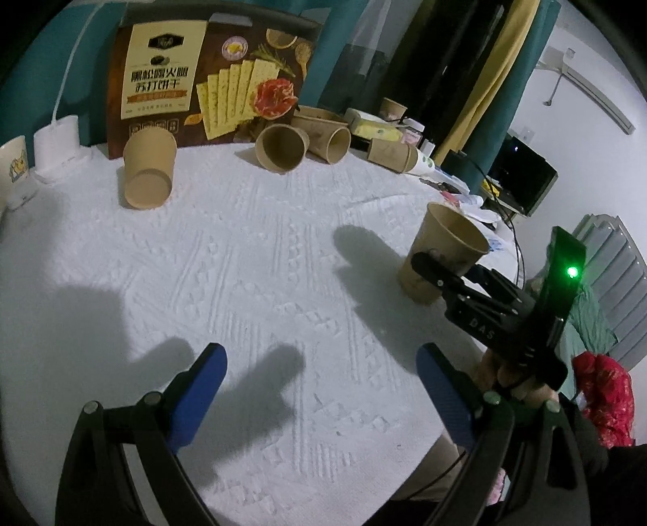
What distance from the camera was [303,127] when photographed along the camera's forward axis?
405 mm

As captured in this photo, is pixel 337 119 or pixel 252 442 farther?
pixel 337 119

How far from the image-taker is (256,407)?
0.444 ft

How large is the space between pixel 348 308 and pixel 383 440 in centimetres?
11.3

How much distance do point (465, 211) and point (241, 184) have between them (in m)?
0.478

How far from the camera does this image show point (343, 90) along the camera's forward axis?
3.566ft

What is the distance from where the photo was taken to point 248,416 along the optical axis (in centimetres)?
12.9

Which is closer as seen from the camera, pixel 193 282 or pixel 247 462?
pixel 247 462

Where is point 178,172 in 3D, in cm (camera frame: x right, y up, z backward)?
(-18.9, 13.8, -27.1)

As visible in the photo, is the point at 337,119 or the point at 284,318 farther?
the point at 337,119

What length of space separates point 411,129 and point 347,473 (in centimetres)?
75.1

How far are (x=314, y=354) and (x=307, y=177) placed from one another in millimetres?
273

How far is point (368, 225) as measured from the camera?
318 mm

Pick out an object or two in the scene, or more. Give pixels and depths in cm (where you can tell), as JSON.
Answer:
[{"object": "yellow drape", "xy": [502, 61]}, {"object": "wall air conditioner", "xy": [589, 91]}, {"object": "grey ribbed radiator", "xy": [615, 283]}, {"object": "dark monitor", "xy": [522, 178], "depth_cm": 127.0}, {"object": "white embossed cloth", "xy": [263, 251], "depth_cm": 22.6}]

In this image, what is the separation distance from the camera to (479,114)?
76.7cm

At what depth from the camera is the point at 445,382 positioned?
8.1cm

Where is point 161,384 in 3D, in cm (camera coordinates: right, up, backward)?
(-9.8, -6.7, -12.0)

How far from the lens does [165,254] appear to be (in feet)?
0.606
